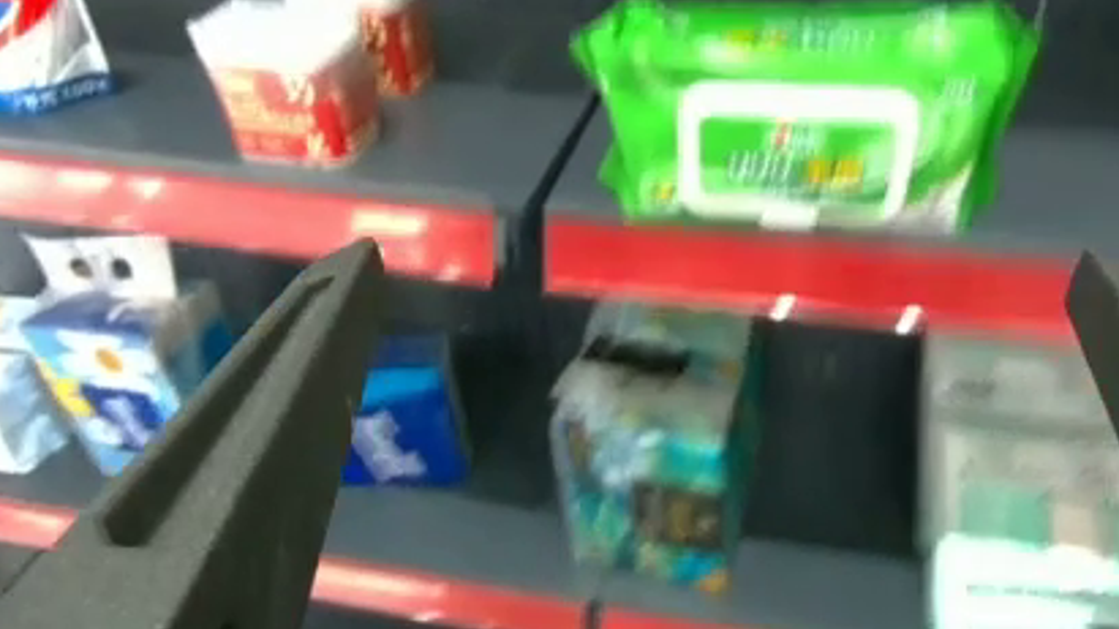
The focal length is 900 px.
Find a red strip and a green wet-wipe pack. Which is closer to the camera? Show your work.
Red strip: pixel (240, 216), depth: about 52.5 cm
Green wet-wipe pack: pixel (809, 113), depth: about 43.2 cm
Comparison: 43.2 < 52.5
Answer: green wet-wipe pack
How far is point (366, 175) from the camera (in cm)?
51.9
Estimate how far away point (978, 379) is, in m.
0.785
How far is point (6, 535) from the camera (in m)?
0.806
